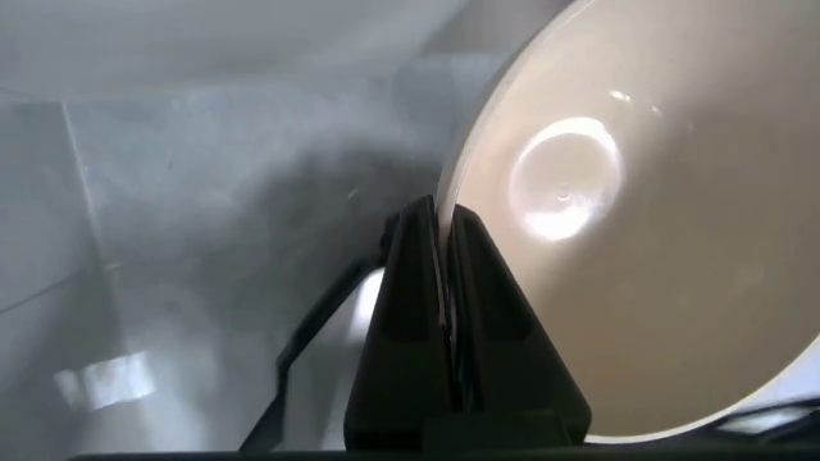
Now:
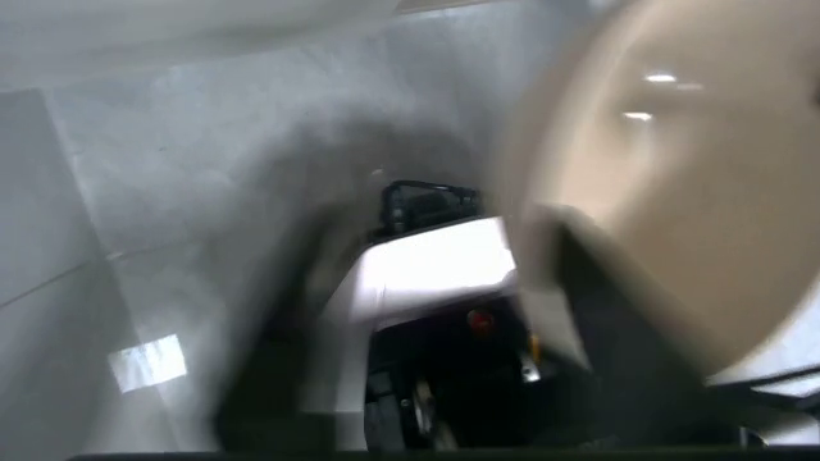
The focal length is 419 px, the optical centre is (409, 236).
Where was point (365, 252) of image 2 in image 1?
[366, 277]
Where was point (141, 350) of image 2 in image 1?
[126, 362]
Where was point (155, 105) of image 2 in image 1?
[169, 124]
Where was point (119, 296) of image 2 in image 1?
[111, 306]
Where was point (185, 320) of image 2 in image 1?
[174, 336]
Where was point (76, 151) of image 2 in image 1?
[86, 162]
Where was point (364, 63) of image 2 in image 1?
[371, 99]
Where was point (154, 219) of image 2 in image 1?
[155, 233]
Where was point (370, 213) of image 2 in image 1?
[371, 240]
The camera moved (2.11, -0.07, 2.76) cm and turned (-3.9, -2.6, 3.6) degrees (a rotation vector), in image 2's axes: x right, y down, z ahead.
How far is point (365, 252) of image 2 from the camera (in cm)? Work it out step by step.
In image 1: (366, 277)
Lens distortion: small
With the camera's turn undone = (366, 277) rotated by (3.9, 2.6, -3.6) degrees = (387, 250)
Shift in x = 387 - 365 = 22 px
Pixels from centre = 387 - 409 = -22 px
Depth = (focal length * move right - pixels from centre * move ahead) / shift = (419 * 2.11 - (-22) * 2.76) / 22 = (884.09 - (-60.72)) / 22 = 944.81 / 22 = 42.9 cm
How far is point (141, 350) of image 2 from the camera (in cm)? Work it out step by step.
In image 1: (126, 362)
Lens distortion: small
With the camera's turn undone = (126, 362) rotated by (3.9, 2.6, -3.6) degrees = (165, 344)
Shift in x = 165 - 141 = 24 px
Pixels from centre = 165 - 409 = -244 px
Depth = (focal length * move right - pixels from centre * move ahead) / shift = (419 * 2.11 - (-244) * 2.76) / 24 = (884.09 - (-673.44)) / 24 = 1557.53 / 24 = 64.9 cm
